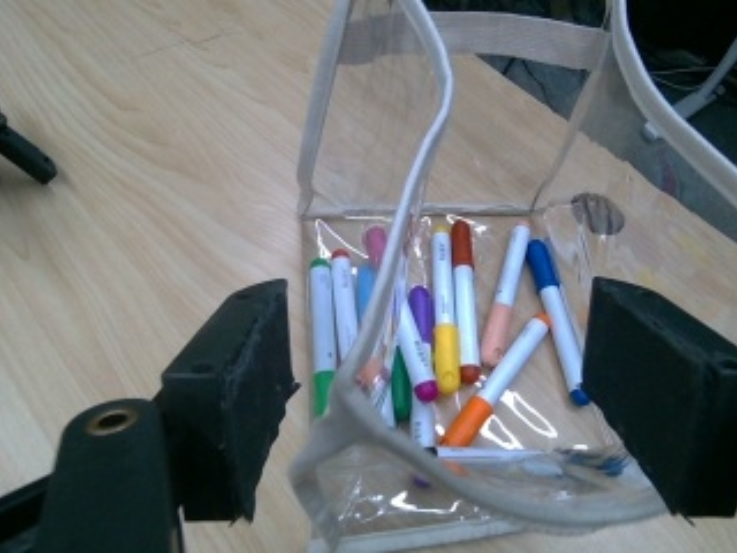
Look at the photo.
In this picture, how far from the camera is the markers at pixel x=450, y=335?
33.6 centimeters.
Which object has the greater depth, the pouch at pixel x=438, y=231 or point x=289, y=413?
The pouch at pixel x=438, y=231 is farther.
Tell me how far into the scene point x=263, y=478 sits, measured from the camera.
Depth: 29.0 centimeters.
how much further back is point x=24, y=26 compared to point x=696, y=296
The gap is 8.1 centimeters.
